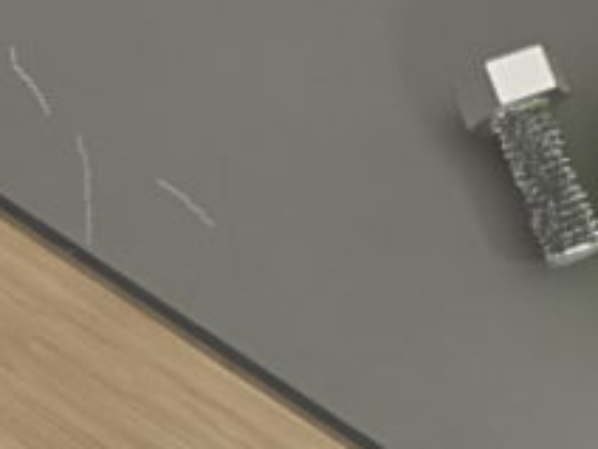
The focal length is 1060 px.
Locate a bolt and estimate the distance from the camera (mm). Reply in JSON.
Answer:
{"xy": [531, 145], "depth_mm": 168}

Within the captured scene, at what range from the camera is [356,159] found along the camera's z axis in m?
0.179

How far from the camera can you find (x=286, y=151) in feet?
0.591

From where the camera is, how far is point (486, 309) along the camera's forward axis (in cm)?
17.2

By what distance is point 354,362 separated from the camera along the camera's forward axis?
171 millimetres
